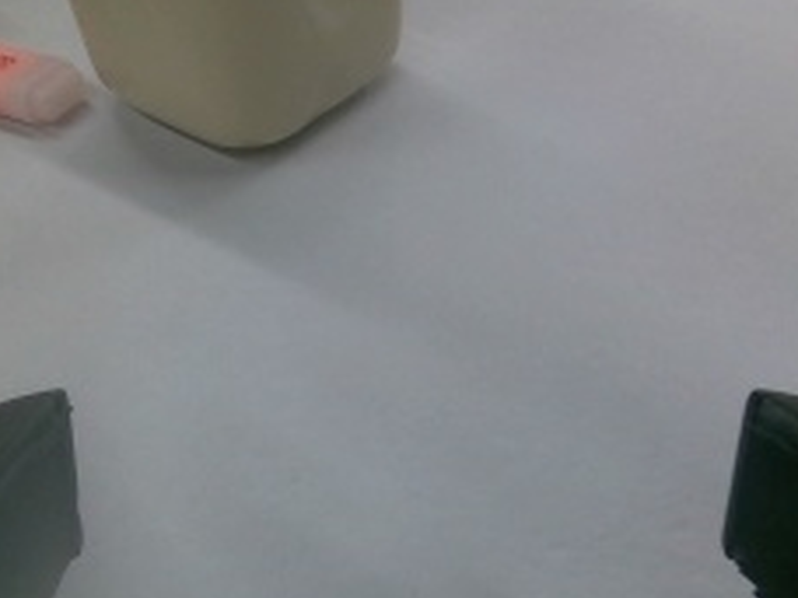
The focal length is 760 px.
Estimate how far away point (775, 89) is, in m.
0.23
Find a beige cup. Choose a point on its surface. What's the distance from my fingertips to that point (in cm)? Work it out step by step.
Where the fingertips would meet: pixel (391, 417), depth ≈ 11.2 cm
Beige cup: pixel (236, 40), depth ≈ 19.3 cm
Forward = object depth - fingertip depth = 19.3 - 11.2 = 8.1 cm
Right of the fingertips ≈ -3.3 cm
Down from the fingertips ≈ -9.1 cm
Total distance = √(forward² + right² + down²) = √(8.1² + (-3.3)² + (-9.1)²) = 12.6 cm
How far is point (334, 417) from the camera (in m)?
0.17
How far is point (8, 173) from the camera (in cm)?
23.1
